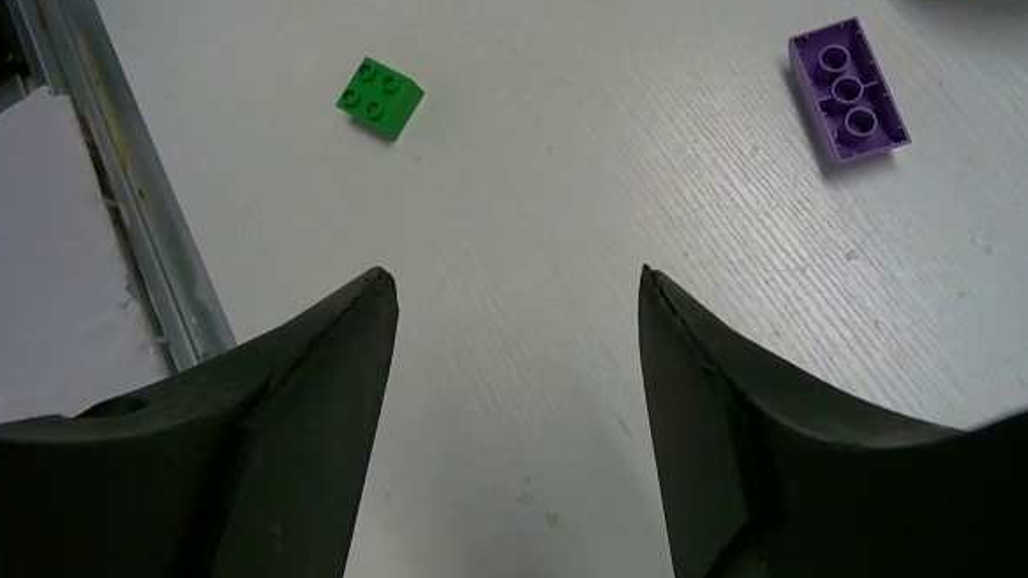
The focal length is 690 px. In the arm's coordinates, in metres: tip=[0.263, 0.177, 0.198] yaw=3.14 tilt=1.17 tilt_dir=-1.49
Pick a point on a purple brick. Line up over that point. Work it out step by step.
Purple brick: pixel (852, 111)
Going straight down, the gripper lands at: (610, 351)
Offset right in the image ≈ 0.113 m
Offset up in the image ≈ 0.100 m
Image right, in the arm's axes = (cos(yaw), sin(yaw)) = (cos(3.14), sin(3.14)) = (-1.000, 0.002)
Image up, in the arm's axes = (-sin(yaw), cos(yaw)) = (-0.002, -1.000)
Move = offset right × image right + offset up × image up = 0.113 × (-1.000, 0.002) + 0.100 × (-0.002, -1.000) = (-0.113, -0.100) m
New position = tip + move = (0.263, 0.177) + (-0.113, -0.100) = (0.150, 0.077) m
Distance to move = √((-0.113)² + (-0.100)²) = 0.151 m
Lined up already (within 0.02 m)? 0.151 ≥ 0.02, so no
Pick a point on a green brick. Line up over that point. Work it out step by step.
Green brick: pixel (381, 97)
Going straight down, the gripper lands at: (610, 351)
Offset right in the image ≈ -0.115 m
Offset up in the image ≈ 0.131 m
Image right, in the arm's axes = (cos(yaw), sin(yaw)) = (cos(3.14), sin(3.14)) = (-1.000, 0.002)
Image up, in the arm's axes = (-sin(yaw), cos(yaw)) = (-0.002, -1.000)
Move = offset right × image right + offset up × image up = -0.115 × (-1.000, 0.002) + 0.131 × (-0.002, -1.000) = (0.115, -0.131) m
New position = tip + move = (0.263, 0.177) + (0.115, -0.131) = (0.378, 0.046) m
Distance to move = √(0.115² + (-0.131)²) = 0.174 m
Lined up already (within 0.02 m)? 0.174 ≥ 0.02, so no
